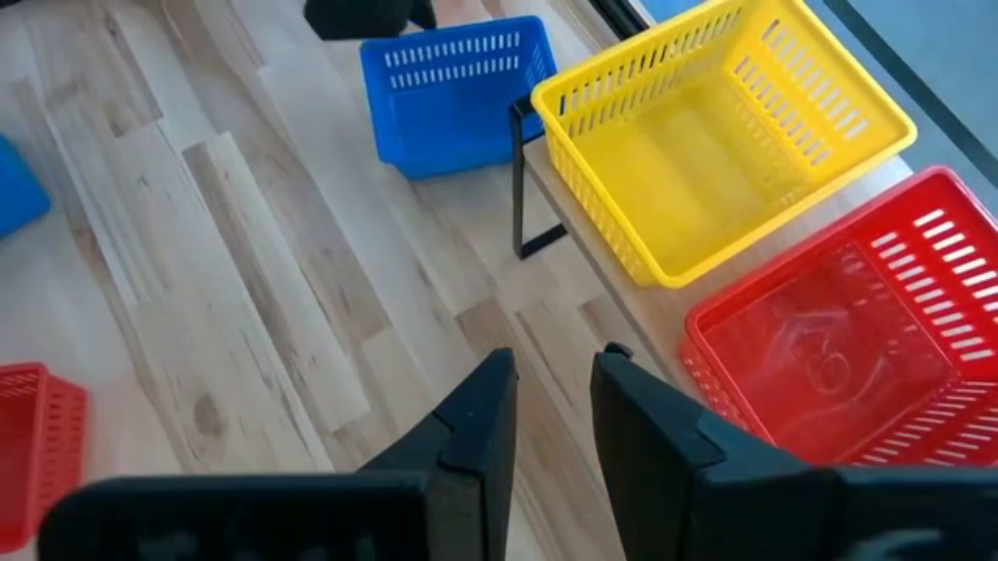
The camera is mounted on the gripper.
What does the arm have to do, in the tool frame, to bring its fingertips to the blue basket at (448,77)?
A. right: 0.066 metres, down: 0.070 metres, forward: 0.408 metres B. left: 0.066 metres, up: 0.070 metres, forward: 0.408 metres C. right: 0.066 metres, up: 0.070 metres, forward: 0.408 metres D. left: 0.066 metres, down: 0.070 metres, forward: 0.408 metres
B
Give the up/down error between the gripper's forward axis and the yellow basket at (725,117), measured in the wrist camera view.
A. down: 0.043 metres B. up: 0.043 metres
B
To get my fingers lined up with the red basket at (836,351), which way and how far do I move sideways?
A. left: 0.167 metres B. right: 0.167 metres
B
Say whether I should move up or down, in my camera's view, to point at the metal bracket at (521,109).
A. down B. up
B
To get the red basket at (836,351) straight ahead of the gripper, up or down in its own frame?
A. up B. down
B
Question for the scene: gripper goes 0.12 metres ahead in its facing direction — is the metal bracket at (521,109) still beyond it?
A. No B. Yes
B
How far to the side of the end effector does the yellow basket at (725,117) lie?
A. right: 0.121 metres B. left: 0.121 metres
A
